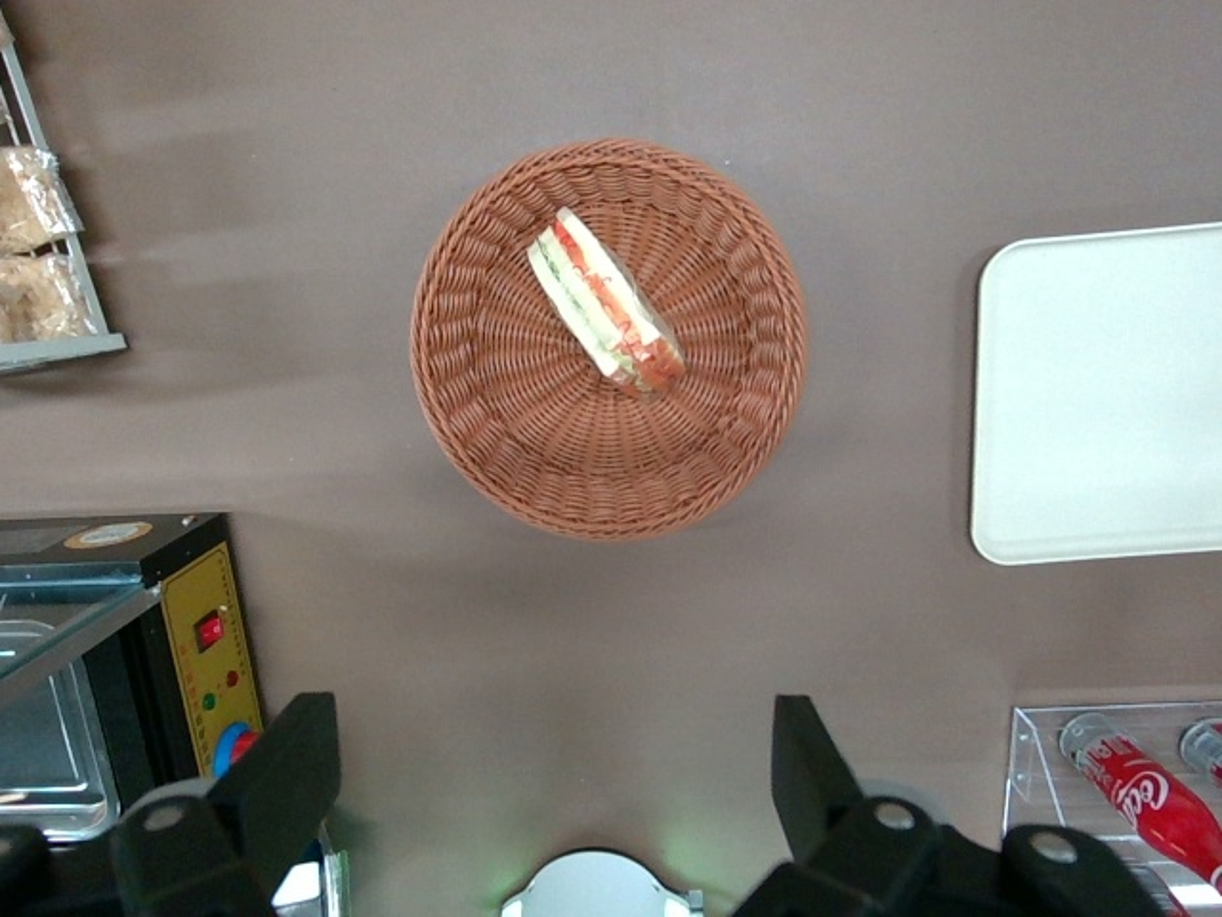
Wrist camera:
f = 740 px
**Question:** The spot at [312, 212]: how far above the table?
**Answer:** 0 mm.

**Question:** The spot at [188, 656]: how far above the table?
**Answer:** 88 mm.

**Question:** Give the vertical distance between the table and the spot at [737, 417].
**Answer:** 25 mm.

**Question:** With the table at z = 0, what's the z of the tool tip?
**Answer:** 461 mm.

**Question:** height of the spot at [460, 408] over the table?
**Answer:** 34 mm.

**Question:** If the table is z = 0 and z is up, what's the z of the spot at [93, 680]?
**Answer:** 127 mm.

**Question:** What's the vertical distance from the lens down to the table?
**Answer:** 605 mm.

